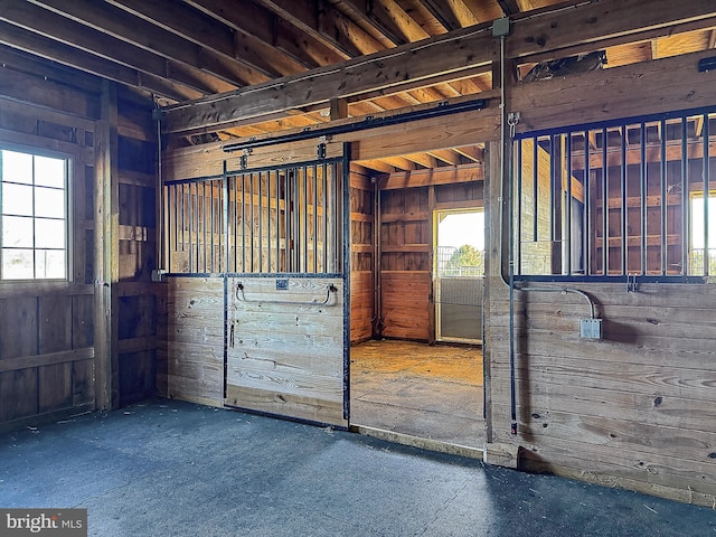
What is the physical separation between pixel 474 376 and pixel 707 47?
3.35m

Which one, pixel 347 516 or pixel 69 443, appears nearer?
pixel 347 516

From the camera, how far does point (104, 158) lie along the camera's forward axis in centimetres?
390

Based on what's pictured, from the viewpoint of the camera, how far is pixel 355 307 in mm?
6980

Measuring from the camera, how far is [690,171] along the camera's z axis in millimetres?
5133

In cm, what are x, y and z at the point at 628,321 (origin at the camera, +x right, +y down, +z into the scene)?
(141, 28, 250)

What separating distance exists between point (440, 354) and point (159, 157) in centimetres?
407

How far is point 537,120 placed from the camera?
276 cm

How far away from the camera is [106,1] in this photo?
278cm

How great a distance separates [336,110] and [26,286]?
2.59 metres

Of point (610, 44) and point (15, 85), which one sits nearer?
point (610, 44)

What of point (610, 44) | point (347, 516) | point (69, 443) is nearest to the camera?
point (347, 516)

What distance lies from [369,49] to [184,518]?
312 centimetres

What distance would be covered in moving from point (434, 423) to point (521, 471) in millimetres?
856

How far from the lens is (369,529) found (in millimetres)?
2113

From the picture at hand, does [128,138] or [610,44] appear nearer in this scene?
[610,44]

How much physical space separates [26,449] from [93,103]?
8.62 feet

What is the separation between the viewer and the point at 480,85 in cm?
432

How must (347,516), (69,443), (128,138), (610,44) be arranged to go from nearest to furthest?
(347,516)
(610,44)
(69,443)
(128,138)

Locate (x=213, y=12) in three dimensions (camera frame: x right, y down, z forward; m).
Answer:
(-0.84, -1.47, 2.77)

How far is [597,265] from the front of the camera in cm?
590

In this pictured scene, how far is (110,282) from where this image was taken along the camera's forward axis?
12.8 feet

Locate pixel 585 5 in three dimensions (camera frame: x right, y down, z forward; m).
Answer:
(1.21, -1.40, 2.56)
